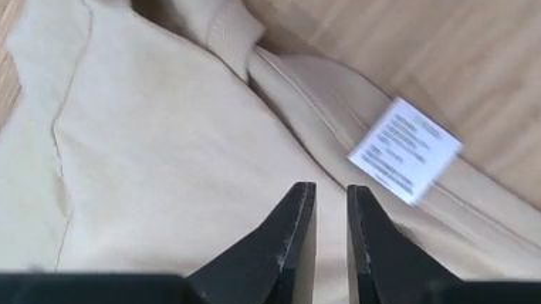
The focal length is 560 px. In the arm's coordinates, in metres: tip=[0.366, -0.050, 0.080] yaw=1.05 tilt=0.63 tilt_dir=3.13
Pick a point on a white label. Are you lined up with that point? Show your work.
White label: pixel (408, 151)
Where the gripper would land, going straight down: (389, 125)
Error right in the picture ≈ 0.008 m
Error up in the picture ≈ -0.009 m
Picture right, in the arm's axes = (cos(yaw), sin(yaw)) = (cos(1.05), sin(1.05)) = (0.498, 0.867)
Picture up, in the arm's axes = (-sin(yaw), cos(yaw)) = (-0.867, 0.498)
Move = error right * picture right + error up * picture up = 0.008 * (0.498, 0.867) + (-0.009) * (-0.867, 0.498) = (0.012, 0.002) m
Goal = tip + move = (0.366, -0.050) + (0.012, 0.002) = (0.378, -0.048) m
Distance to move = sqrt(0.012^2 + 0.002^2) = 0.012 m
Lined up (within 0.02 m)? 0.012 < 0.02, so yes
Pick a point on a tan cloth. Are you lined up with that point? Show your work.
Tan cloth: pixel (158, 134)
Where the gripper would land, going straight down: (389, 125)
Error right in the picture ≈ -0.095 m
Error up in the picture ≈ -0.012 m
Picture right, in the arm's axes = (cos(yaw), sin(yaw)) = (cos(1.05), sin(1.05)) = (0.498, 0.867)
Picture up, in the arm's axes = (-sin(yaw), cos(yaw)) = (-0.867, 0.498)
Move = error right * picture right + error up * picture up = -0.095 * (0.498, 0.867) + (-0.012) * (-0.867, 0.498) = (-0.037, -0.088) m
Goal = tip + move = (0.366, -0.050) + (-0.037, -0.088) = (0.329, -0.138) m
Distance to move = sqrt((-0.037)^2 + (-0.088)^2) = 0.095 m
Lined up (within 0.02 m)? 0.095 >= 0.02, so no
